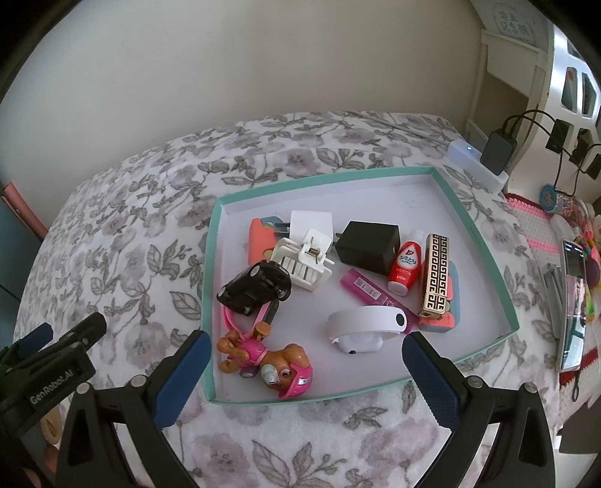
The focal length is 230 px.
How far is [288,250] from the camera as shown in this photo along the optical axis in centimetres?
18.6

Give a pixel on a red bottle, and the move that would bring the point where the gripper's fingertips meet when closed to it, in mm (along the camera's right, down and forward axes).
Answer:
(406, 263), offset (93, -38, 71)

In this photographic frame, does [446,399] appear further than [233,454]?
No

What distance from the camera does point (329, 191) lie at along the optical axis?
10.99 inches

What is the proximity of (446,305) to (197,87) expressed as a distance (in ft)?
2.095

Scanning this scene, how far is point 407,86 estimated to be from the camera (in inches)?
14.90

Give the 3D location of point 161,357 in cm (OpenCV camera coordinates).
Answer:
(-15.6, 10.1, 20.2)

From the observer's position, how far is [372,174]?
266mm

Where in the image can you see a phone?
[573,308]

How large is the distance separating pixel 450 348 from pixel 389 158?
27.9cm

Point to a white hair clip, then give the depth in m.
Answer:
(304, 259), 0.177 m

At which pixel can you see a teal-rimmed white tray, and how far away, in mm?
[500,287], 172 mm

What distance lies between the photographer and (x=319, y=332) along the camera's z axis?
20.0cm

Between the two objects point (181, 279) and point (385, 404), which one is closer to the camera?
point (385, 404)

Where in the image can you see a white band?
(366, 325)

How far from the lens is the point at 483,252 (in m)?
0.197

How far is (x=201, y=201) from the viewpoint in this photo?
313 mm

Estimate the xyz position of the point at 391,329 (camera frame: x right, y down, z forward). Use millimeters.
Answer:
(63, 47, 155)

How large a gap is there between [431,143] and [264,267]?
15.12 inches

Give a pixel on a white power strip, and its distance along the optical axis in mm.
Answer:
(477,161), 266 mm

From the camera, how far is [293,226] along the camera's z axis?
22.0 centimetres

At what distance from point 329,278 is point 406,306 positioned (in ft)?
0.263
